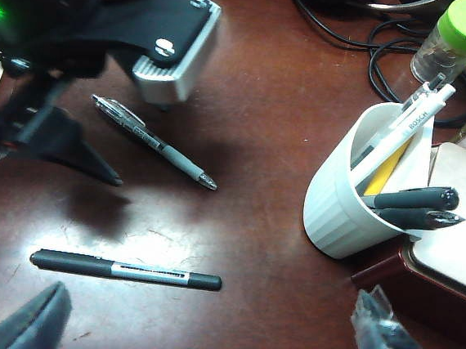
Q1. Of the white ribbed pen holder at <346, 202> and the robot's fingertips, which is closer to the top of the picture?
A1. The white ribbed pen holder at <346, 202> is nearer the top of the picture than the robot's fingertips.

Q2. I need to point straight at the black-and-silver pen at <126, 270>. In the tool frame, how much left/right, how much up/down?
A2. Move the gripper 8.1 centimetres left and 13.7 centimetres down.

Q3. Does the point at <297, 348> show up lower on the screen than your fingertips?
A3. Yep.

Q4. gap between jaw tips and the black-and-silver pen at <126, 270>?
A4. 20.2 centimetres from the fingertips.

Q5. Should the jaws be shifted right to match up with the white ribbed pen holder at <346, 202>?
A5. yep

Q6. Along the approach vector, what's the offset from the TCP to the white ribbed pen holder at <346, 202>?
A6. 12.1 centimetres or so.

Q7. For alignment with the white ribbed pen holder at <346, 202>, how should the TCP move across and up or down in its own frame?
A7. Move 7.0 centimetres right and 6.7 centimetres down.

